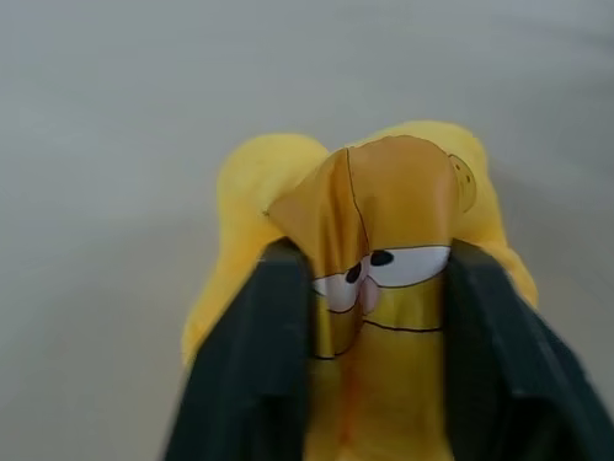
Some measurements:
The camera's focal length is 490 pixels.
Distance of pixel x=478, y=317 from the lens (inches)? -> 2.6 in
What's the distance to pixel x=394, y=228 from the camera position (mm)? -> 78 mm
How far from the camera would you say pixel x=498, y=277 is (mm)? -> 70 mm
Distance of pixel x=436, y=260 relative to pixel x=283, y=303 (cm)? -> 2.6 cm
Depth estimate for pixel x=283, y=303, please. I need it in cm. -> 6.8 cm
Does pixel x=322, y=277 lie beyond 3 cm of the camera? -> Yes
